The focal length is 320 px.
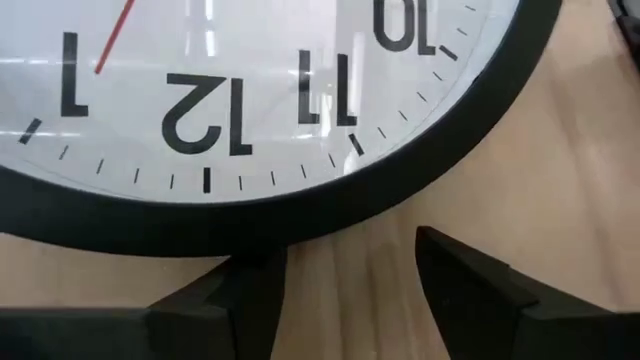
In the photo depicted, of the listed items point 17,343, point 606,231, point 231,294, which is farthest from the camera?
point 606,231

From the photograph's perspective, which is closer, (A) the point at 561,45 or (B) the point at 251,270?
(B) the point at 251,270

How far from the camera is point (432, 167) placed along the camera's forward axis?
3.39 inches

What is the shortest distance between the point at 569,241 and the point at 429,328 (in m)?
0.074

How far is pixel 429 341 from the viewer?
10.7 centimetres

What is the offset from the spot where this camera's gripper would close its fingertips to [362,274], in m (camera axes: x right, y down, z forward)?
(0.003, 0.012, 0.000)

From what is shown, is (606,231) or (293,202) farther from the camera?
(606,231)

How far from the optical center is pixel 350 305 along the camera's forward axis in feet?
0.347

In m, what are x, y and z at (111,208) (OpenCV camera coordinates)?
(-0.045, 0.005, 0.068)

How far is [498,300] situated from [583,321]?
0.018 m

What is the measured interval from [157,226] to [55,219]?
0.019 m

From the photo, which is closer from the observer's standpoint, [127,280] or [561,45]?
[127,280]

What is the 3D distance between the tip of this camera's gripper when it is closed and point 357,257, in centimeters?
0.7

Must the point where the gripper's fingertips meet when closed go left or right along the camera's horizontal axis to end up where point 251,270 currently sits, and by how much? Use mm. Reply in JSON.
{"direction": "left", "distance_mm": 26}

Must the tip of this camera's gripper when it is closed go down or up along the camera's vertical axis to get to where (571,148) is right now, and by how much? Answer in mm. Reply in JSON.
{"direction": "up", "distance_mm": 35}

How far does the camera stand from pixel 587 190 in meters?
0.143

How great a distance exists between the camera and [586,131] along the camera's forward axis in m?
0.153

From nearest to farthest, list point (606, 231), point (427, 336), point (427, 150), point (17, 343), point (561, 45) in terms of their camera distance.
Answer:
point (17, 343)
point (427, 150)
point (427, 336)
point (606, 231)
point (561, 45)

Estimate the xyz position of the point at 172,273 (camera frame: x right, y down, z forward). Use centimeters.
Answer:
(-4.5, 2.7, 9.5)

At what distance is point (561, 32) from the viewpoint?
6.75 inches

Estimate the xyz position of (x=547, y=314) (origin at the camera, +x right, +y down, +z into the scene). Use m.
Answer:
(0.038, 0.022, 0.054)

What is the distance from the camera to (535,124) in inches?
5.82

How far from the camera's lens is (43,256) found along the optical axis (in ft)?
0.292

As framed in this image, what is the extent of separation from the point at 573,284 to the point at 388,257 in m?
0.078

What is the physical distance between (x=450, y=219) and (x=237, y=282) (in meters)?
0.087

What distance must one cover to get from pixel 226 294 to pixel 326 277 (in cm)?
4.9

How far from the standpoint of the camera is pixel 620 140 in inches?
6.15
